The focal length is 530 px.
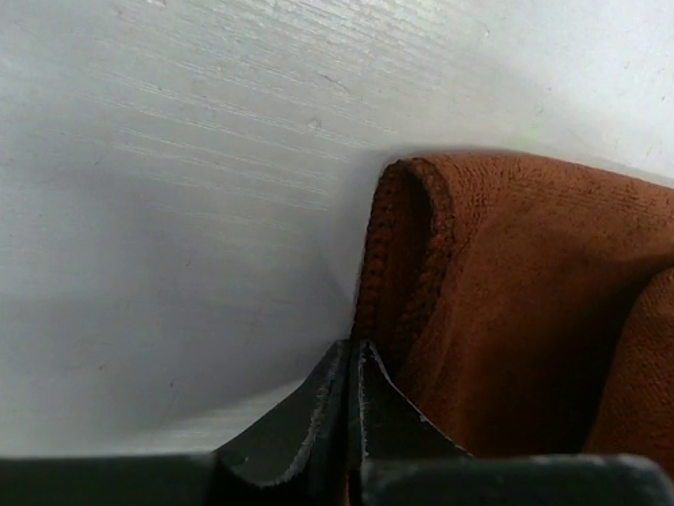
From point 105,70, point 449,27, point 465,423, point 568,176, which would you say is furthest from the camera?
point 465,423

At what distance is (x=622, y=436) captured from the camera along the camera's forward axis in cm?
12.7

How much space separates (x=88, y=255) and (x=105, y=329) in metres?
0.02

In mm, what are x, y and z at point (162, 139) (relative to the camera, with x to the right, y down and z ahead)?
(-34, -22, 106)

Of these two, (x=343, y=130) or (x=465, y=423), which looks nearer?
(x=343, y=130)

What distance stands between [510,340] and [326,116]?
9.3 cm

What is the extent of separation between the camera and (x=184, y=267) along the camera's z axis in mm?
120

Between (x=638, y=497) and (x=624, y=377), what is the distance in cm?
12.7

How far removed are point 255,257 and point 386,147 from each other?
4.1 cm

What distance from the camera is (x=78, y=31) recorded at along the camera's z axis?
0.09m

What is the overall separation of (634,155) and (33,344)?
17.7cm

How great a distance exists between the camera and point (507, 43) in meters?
0.13

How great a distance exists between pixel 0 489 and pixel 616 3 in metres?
0.16

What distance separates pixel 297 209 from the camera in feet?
0.41

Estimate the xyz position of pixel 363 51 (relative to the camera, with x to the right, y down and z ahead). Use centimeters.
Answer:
(0.6, -4.4, 11.4)

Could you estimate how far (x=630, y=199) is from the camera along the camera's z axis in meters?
0.15

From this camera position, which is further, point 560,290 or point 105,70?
point 560,290

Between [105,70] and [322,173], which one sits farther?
[322,173]

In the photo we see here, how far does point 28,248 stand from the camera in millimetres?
105

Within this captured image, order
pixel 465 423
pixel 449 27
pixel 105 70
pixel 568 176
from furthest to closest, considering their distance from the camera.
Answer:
1. pixel 465 423
2. pixel 568 176
3. pixel 449 27
4. pixel 105 70

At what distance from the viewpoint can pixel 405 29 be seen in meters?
0.12

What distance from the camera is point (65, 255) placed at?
10.9cm

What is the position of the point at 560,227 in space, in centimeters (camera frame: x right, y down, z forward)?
(6.5, -0.7, 14.7)
